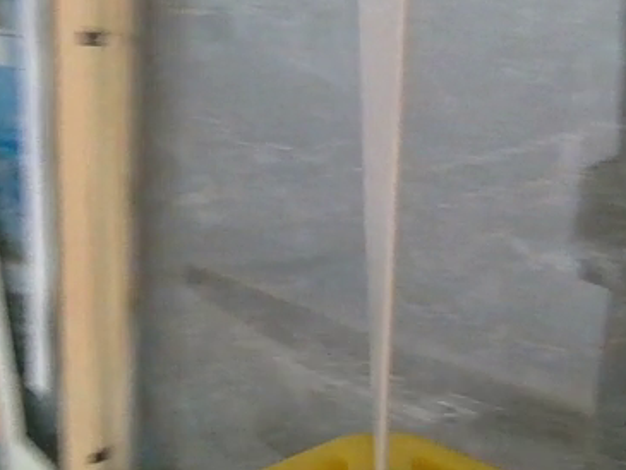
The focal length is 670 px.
[request] If I'm looking through this camera, how far away is point <546, 112>?
[reply] 166 millimetres
[request] Range to point <246, 446>?
[reply] 253 millimetres
[request] How far is it from point <246, 446> over to point <194, 129>?
[reply] 117 millimetres
